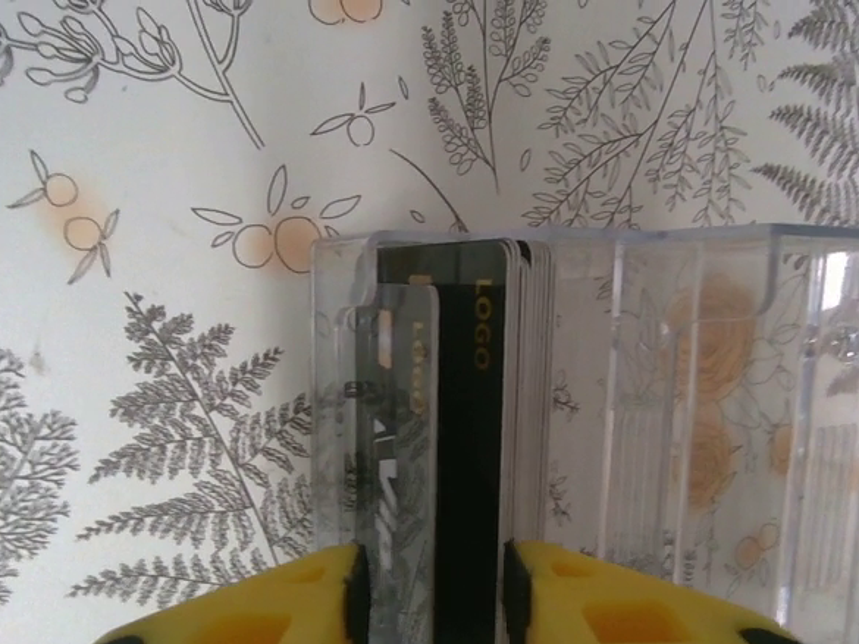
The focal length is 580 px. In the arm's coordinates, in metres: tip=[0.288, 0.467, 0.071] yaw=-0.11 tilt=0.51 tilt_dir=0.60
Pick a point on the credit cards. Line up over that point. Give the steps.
Credit cards: pixel (472, 484)
Spot straight below the gripper: (420, 549)
Gap right in the image ≈ 0.007 m
Gap up in the image ≈ 0.013 m
Image right, in the arm's axes = (cos(yaw), sin(yaw)) = (cos(-0.11), sin(-0.11)) = (0.994, -0.110)
Image up, in the arm's axes = (-sin(yaw), cos(yaw)) = (0.110, 0.994)
Move = gap right · image right + gap up · image up = 0.007 · (0.994, -0.110) + 0.013 · (0.110, 0.994) = (0.008, 0.012) m
Target = tip + move = (0.288, 0.467) + (0.008, 0.012) = (0.296, 0.479) m
Distance to move = √(0.008² + 0.012²) = 0.014 m
Lined up before moving (within 0.02 m)? 0.014 < 0.02, so yes
